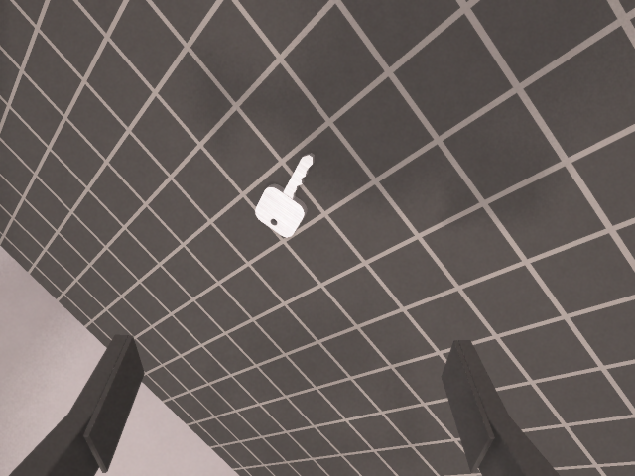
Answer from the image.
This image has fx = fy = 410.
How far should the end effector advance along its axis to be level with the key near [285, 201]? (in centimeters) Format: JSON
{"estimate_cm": 9.1}
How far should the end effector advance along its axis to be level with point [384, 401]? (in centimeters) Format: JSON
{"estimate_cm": 6.7}
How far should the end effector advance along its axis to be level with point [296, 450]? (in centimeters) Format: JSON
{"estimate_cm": 8.9}
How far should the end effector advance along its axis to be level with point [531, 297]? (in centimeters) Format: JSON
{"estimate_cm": 4.7}
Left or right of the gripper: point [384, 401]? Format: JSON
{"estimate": "right"}
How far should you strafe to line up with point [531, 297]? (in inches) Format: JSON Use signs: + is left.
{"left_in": -4.0}
